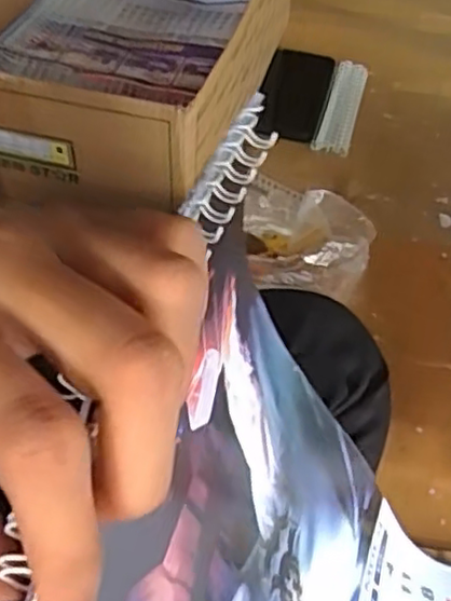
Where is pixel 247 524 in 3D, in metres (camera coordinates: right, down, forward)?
(0.009, 0.095, 0.309)

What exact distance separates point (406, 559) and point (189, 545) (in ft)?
0.919

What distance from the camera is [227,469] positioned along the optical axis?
0.285 m

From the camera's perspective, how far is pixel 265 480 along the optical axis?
325mm

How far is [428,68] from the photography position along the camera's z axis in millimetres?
928

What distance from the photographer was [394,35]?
0.965m

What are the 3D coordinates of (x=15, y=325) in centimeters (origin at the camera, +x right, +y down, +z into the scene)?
(-4.4, 0.5, 14.4)

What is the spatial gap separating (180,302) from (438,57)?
0.913 m

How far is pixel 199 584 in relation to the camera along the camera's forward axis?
264 millimetres

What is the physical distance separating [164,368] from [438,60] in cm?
92.0

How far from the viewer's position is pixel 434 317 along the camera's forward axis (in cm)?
67.9

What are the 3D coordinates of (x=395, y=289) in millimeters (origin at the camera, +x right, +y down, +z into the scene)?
(166, -12, 713)

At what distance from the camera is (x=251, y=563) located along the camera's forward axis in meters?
0.312

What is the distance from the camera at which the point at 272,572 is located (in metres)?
0.331

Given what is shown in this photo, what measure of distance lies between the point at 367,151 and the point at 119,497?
728mm

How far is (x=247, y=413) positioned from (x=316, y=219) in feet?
1.176

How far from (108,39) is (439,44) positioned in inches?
17.68

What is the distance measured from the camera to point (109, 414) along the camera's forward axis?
13.4cm
